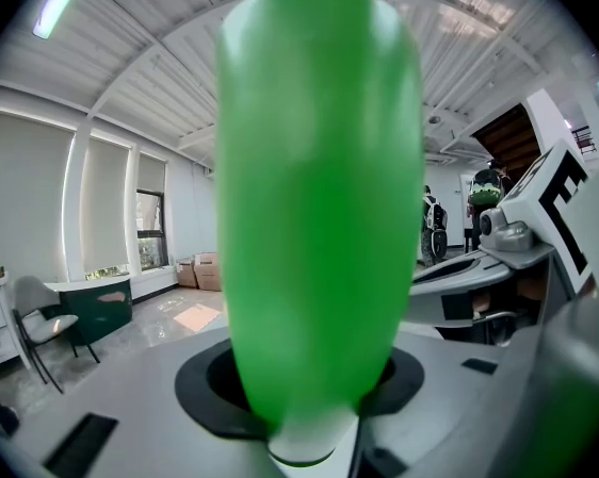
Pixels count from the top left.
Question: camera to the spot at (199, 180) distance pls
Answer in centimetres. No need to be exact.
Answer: Close to 328 cm.

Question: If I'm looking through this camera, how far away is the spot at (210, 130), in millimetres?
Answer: That's 2185 mm.

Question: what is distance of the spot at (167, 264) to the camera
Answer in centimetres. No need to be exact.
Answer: About 257 cm from the camera.

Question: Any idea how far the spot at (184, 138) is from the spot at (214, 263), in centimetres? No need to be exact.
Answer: I'd say 234 cm.

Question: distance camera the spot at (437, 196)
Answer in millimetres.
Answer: Around 3175 mm.

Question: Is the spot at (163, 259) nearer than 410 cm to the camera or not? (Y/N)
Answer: Y

